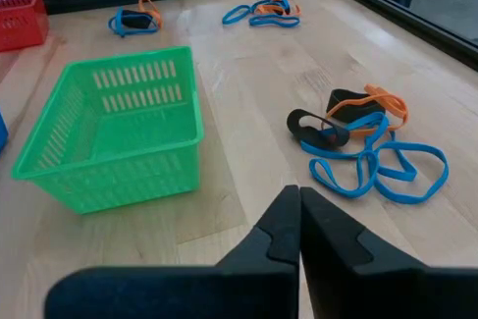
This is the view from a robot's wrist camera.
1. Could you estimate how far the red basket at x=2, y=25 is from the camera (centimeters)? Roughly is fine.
I'd say 43 cm.
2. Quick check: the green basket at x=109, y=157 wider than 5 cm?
Yes.
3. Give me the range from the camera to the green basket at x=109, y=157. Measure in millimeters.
About 193 mm from the camera.
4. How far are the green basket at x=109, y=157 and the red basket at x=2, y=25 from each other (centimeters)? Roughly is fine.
approx 40 cm
